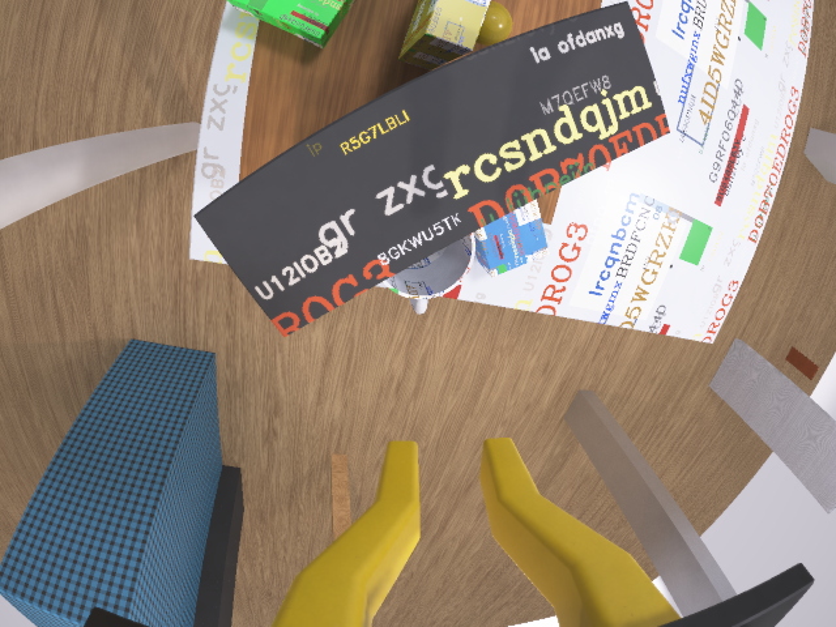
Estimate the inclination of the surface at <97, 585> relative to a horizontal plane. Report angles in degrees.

Approximately 90°.

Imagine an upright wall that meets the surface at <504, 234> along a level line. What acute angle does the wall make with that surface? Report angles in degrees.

Approximately 90°.

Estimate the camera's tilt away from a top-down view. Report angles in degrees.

Approximately 30°.

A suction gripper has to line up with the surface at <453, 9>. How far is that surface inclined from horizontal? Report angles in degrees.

Approximately 0°.

